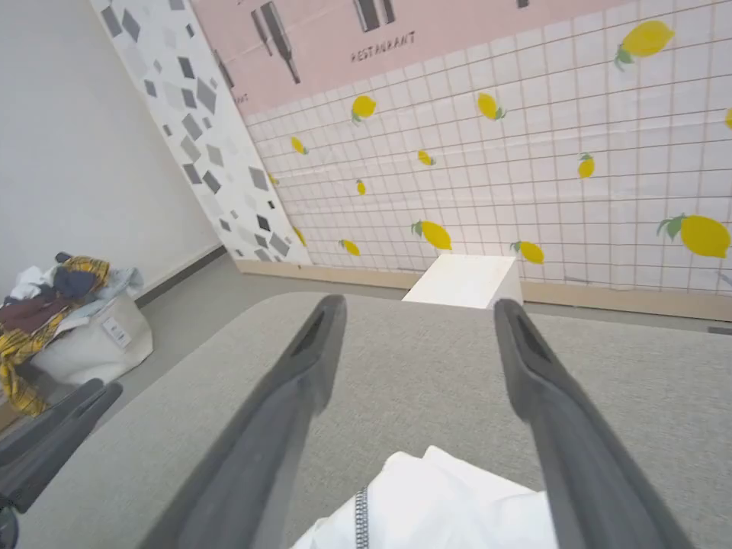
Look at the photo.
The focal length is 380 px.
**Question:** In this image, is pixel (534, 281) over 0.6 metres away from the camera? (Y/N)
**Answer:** Y

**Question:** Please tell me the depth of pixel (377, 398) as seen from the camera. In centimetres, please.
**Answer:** 35.9 centimetres

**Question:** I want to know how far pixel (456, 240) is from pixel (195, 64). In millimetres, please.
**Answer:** 983 millimetres

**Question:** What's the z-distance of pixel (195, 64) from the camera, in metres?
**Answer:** 1.213 metres

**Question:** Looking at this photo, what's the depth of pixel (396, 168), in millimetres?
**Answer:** 985 millimetres

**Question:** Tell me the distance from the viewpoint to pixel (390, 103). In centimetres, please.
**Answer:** 89.1 centimetres

